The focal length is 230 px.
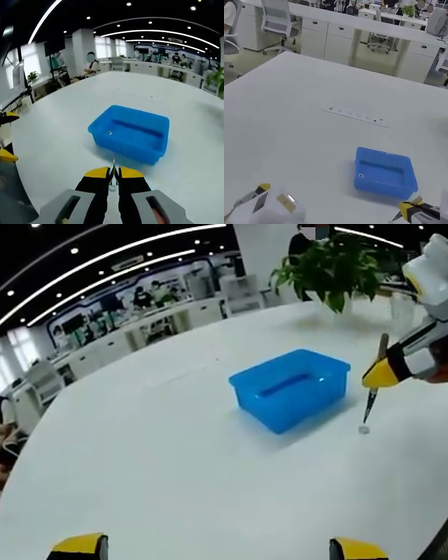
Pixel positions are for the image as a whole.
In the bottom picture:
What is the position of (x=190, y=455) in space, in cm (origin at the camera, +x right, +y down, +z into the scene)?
(-4.6, 8.8, 30.4)

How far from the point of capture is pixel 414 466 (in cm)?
18.7

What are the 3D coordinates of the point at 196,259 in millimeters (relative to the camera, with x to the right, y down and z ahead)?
(-648, -3255, 4805)

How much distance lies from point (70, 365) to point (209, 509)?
2765 mm

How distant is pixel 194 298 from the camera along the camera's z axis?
3167 millimetres

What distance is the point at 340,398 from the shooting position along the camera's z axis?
0.34m

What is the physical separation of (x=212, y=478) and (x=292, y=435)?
0.12 m

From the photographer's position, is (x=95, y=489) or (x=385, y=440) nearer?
(x=385, y=440)

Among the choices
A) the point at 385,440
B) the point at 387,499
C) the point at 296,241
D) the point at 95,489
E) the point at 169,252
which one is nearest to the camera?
the point at 387,499

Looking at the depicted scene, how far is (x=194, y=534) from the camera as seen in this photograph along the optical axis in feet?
0.64

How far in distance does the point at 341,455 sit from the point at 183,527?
7.93 inches

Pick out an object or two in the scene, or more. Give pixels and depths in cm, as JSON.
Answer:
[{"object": "tweezers", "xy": [371, 392], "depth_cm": 23.3}, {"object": "table", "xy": [188, 474], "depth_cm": 27.3}]

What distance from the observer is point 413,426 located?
0.784ft

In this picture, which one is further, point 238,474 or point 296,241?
point 296,241

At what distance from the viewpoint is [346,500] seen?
18.5 centimetres

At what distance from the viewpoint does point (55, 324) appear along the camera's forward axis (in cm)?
427.6

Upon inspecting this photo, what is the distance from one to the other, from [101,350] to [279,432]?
8.571 feet

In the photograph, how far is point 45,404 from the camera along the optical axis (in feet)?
7.25
